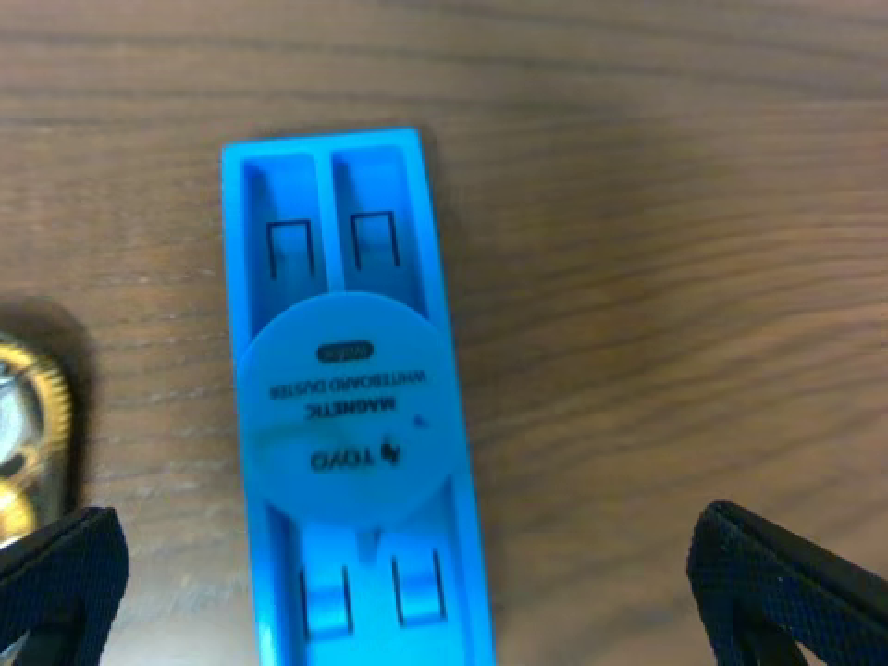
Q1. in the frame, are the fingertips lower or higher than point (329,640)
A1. higher

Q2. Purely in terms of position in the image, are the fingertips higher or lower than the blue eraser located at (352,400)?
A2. lower

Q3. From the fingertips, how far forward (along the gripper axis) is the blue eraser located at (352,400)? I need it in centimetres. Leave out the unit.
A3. 4.5

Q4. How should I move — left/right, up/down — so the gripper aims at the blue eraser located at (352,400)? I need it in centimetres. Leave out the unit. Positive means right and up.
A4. -1.1, 0.1

